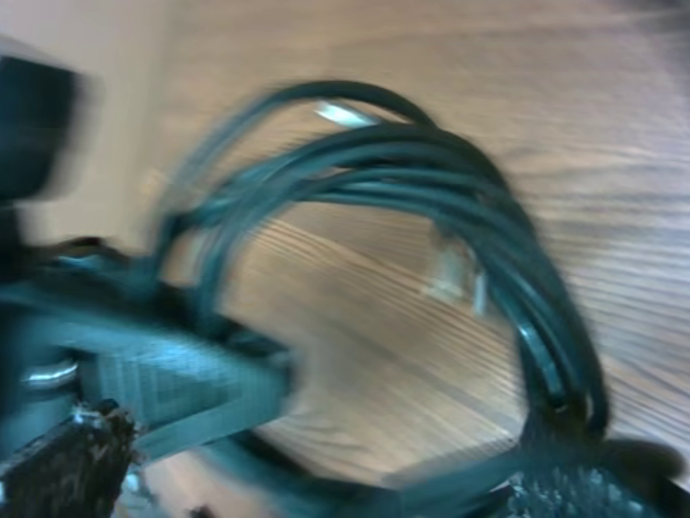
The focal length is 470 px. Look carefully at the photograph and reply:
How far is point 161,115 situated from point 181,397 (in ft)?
2.478

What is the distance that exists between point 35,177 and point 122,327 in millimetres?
54

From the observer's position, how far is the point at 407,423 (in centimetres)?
39.3

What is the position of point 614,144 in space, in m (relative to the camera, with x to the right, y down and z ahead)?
(0.179, -0.076, 0.313)

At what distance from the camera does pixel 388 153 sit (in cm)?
12.2

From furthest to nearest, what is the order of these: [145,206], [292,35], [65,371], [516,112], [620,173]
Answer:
[145,206], [292,35], [516,112], [620,173], [65,371]

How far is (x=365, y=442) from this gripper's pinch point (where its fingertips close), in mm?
351

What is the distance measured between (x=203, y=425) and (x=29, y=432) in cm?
4.7

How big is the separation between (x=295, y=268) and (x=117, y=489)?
1.401 ft

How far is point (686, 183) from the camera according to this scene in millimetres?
285

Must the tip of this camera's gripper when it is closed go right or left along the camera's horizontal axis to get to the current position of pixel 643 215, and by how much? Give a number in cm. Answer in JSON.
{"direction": "right", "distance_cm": 19.1}

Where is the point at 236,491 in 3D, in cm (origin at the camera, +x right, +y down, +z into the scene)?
(-12.6, 26.8, 53.4)

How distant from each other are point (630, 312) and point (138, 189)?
0.759 m

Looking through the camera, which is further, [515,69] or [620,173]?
[515,69]

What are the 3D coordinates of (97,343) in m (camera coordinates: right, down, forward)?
(-0.065, 0.022, 0.120)

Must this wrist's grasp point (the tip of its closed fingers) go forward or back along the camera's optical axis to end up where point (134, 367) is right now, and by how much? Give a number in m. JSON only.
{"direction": "forward", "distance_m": 0.031}

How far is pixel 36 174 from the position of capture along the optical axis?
0.436 ft

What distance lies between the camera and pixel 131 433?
0.298ft

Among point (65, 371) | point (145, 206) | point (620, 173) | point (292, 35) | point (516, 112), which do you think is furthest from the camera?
point (145, 206)

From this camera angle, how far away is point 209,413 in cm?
13.0

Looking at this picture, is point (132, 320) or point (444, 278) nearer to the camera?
point (132, 320)

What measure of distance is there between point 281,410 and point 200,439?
0.025 metres

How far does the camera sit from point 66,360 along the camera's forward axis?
0.402 ft

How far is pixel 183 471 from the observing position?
0.612 metres

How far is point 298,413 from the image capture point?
48.1 centimetres

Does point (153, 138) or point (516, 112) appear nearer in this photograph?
point (516, 112)

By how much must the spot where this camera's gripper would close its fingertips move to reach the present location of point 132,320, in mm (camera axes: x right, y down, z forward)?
(-54, -18, 28)
